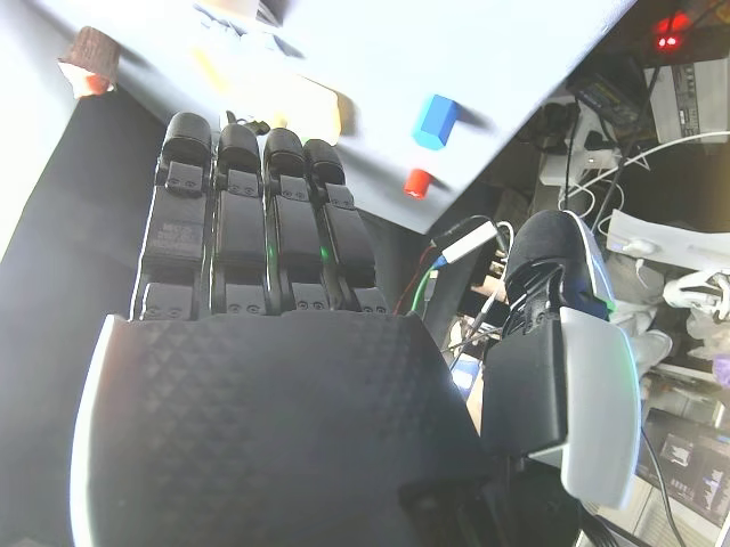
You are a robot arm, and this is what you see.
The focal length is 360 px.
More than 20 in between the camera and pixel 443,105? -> no
